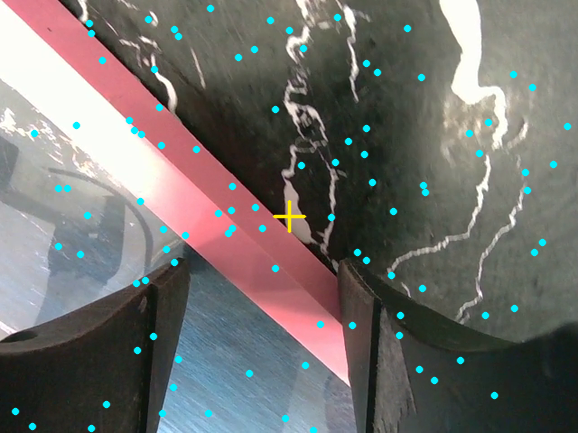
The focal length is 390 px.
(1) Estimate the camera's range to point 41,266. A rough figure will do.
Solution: 18cm
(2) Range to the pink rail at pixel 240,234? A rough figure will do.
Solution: 13cm
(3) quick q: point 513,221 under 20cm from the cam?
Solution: Yes
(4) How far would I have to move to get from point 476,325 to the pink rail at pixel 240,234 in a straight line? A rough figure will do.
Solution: 10cm
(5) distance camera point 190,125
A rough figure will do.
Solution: 13cm
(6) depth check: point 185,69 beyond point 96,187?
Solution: No
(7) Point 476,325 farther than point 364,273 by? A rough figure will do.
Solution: 4cm
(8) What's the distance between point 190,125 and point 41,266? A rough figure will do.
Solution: 11cm
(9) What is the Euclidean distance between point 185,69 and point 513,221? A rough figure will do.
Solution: 12cm
